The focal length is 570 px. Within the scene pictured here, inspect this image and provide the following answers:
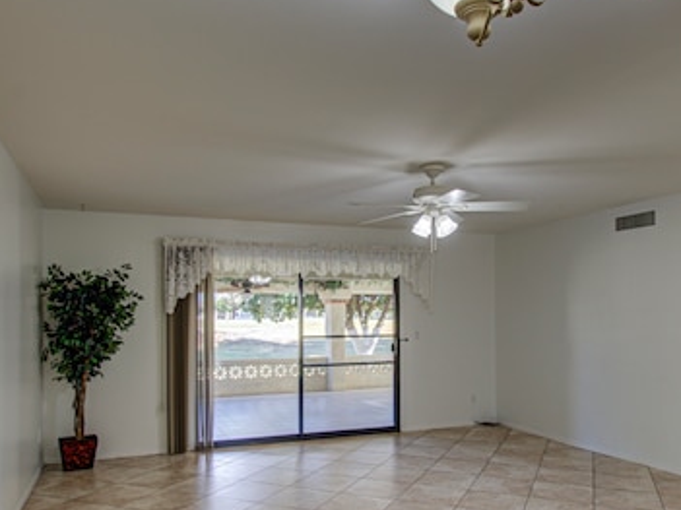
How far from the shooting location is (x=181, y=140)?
3380 mm

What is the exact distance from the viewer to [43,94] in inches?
107

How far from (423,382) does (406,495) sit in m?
2.56

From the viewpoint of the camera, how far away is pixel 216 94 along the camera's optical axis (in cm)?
268

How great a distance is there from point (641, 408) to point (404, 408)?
2.59 m

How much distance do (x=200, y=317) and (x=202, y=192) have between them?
165 centimetres

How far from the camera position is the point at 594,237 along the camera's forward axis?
567 centimetres

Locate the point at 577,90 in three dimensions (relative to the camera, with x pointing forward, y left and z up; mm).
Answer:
(2557, -1058, 731)

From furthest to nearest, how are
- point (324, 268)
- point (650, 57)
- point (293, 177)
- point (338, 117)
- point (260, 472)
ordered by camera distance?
point (324, 268)
point (260, 472)
point (293, 177)
point (338, 117)
point (650, 57)

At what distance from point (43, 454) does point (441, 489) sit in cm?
367

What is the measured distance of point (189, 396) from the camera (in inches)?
225

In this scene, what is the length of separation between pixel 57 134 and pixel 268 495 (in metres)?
2.93

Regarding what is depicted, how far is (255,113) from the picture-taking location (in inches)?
115

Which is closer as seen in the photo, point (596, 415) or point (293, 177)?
point (293, 177)

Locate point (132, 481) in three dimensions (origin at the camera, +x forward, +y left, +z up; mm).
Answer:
(4715, 1739, -1910)

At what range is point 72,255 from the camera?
220 inches

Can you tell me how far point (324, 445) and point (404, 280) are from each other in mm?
2112

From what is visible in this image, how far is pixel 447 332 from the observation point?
693 cm

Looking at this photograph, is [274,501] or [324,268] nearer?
[274,501]

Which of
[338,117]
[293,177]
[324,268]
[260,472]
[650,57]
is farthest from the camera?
[324,268]

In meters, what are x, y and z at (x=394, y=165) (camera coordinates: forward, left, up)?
(3.85, -0.37, 0.59)

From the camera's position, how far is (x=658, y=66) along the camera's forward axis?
233cm
